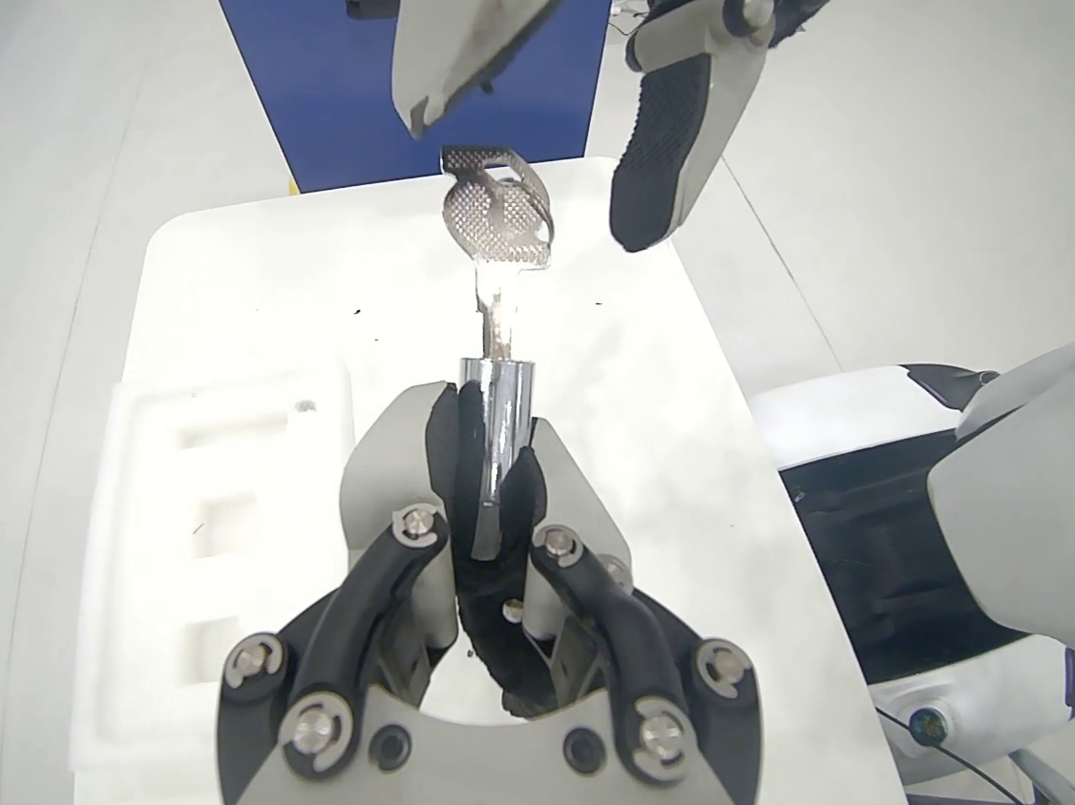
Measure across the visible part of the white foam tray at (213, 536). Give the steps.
Actual size ≈ 28.5 cm
Edge pixels: (202, 756), (225, 384)
Size in pixels = √((225 − 202)² + (756 − 384)²) = 373 px
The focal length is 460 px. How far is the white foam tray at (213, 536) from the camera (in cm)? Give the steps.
Distance from the camera = focal length × actual size ÷ size in pixels = 460 × 28.5 ÷ 373 = 35.1 cm
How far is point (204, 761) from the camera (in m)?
0.28
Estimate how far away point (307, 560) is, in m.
0.34
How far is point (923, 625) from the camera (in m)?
0.61
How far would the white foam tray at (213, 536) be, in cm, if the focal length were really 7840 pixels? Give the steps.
Distance from the camera = focal length × actual size ÷ size in pixels = 7840 × 28.5 ÷ 373 = 599.0 cm
